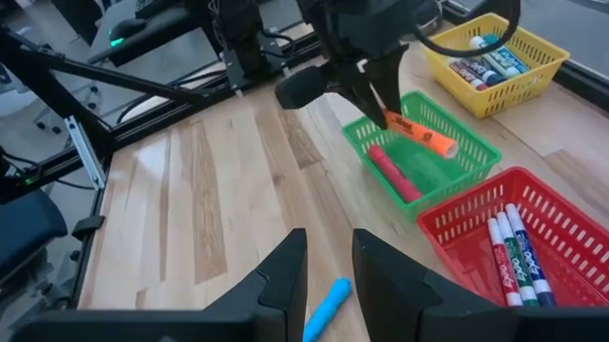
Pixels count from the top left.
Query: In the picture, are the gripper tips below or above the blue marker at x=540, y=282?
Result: Above.
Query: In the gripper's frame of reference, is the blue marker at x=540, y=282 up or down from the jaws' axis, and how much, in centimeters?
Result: 12.2 down
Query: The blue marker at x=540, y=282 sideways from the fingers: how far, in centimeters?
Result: 19.6 right
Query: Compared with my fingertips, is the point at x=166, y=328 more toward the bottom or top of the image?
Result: Bottom.
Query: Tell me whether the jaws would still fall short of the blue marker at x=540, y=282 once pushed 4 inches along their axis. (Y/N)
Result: Y.
